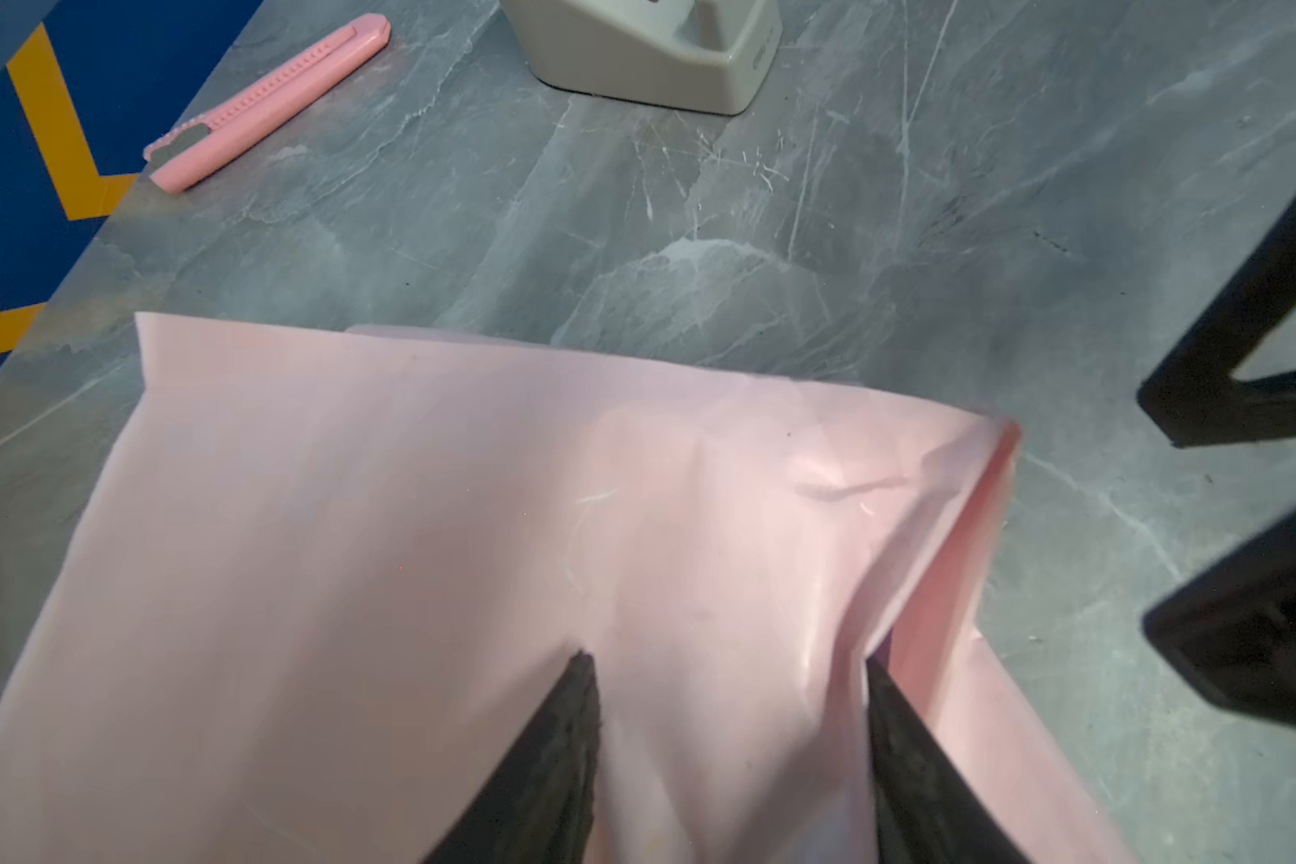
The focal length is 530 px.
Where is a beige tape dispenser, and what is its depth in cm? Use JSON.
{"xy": [642, 17], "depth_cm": 21.1}
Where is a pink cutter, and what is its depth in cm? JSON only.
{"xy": [212, 139], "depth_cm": 27.6}
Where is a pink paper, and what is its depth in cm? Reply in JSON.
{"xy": [379, 518], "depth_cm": 11.3}
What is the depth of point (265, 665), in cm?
10.8
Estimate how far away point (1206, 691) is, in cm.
7.3
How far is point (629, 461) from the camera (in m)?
0.105
